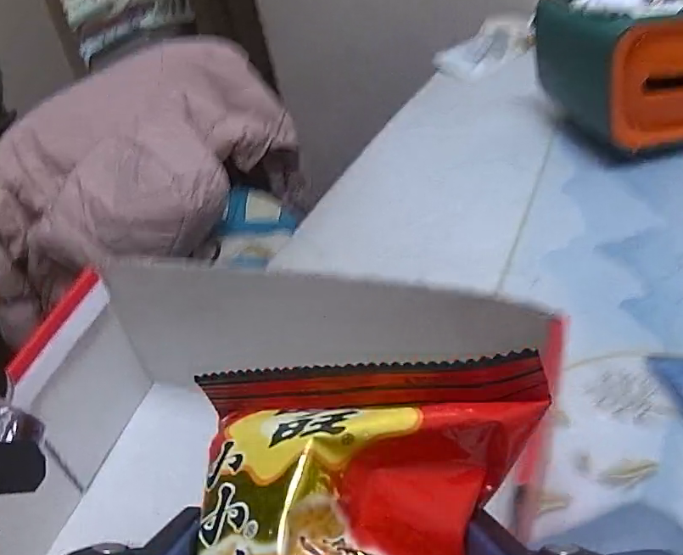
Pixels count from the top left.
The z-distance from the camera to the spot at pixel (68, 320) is 35.0 cm.
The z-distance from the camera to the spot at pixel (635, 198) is 51.1 cm.
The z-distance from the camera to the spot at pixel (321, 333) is 34.2 cm.
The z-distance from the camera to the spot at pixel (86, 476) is 36.8 cm.
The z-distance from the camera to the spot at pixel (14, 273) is 98.3 cm.
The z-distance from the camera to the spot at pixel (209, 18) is 261.8 cm.
